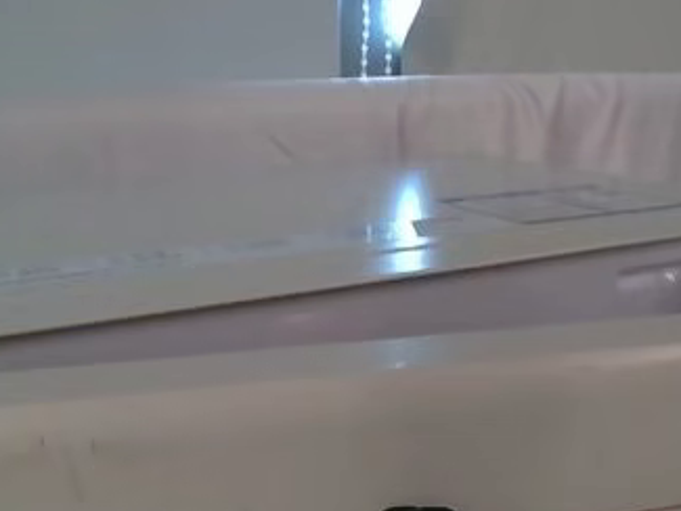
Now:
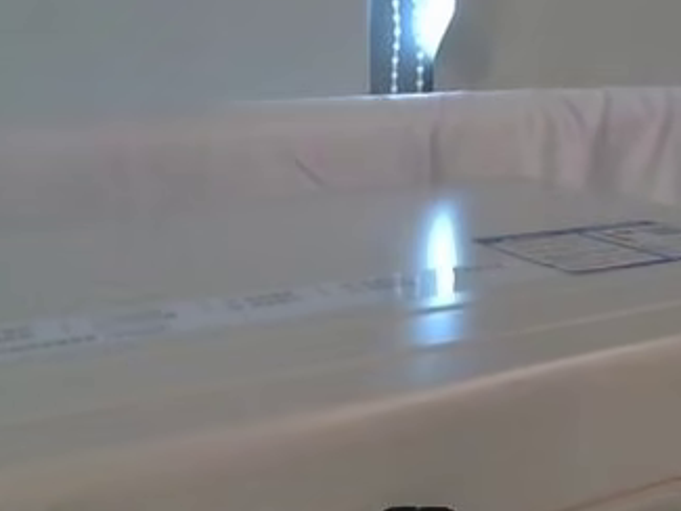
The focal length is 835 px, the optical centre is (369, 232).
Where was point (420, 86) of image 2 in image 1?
[388, 72]
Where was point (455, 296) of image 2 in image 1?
[420, 240]
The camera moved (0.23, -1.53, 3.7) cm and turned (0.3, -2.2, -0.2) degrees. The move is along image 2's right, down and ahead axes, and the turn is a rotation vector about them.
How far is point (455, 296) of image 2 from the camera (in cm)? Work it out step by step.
Match in image 1: (420, 240)
Lens distortion: small
With the camera's turn undone = (420, 240) rotated by (-0.3, 2.2, 0.2) degrees = (452, 245)
Shift in y = 245 - 296 = -51 px
Pixels from centre = 245 - 232 = 13 px
Depth = (focal length * move down - pixels from centre * move ahead) / shift = (835 * (-1.53) - 13 * 3.7) / (-51) = (-1277.55 - 48.1) / (-51) = -1325.65 / (-51) = 26.0 cm
